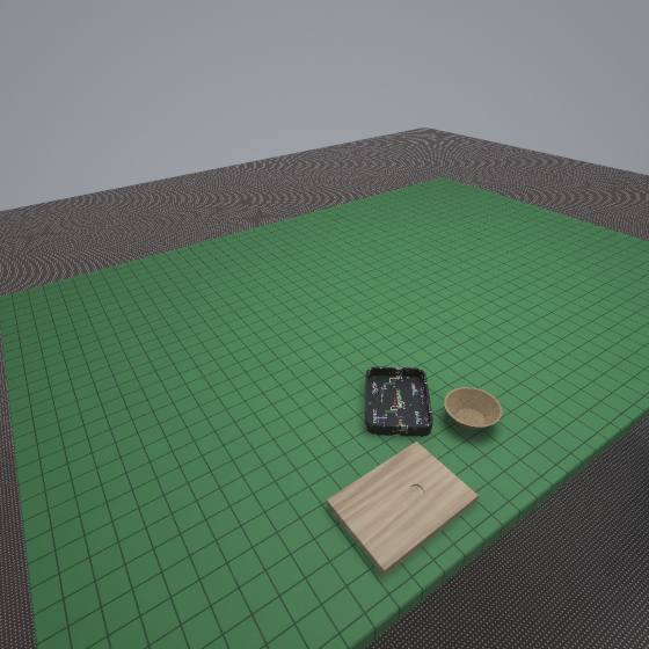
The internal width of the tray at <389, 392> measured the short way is 9.2 centimeters.
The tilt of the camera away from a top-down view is 55°.
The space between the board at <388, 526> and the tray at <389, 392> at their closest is 2.1 centimeters.
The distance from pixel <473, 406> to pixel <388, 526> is 25.6 centimeters.
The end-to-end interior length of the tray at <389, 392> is 12.7 centimeters.
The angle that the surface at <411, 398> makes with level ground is 0°.
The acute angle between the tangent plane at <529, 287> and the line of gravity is 90°.
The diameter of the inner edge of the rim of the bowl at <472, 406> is 7.7 centimeters.
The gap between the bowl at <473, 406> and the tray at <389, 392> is 2.0 centimeters.
